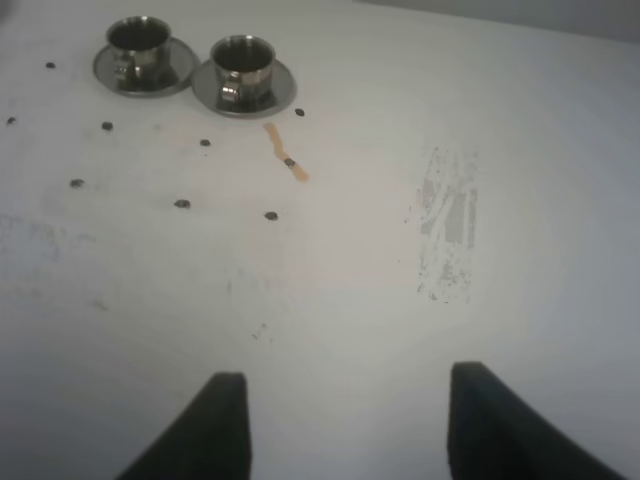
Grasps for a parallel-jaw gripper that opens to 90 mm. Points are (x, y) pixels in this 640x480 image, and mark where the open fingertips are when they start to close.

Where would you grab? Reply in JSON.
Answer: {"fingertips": [[200, 80], [285, 80]]}

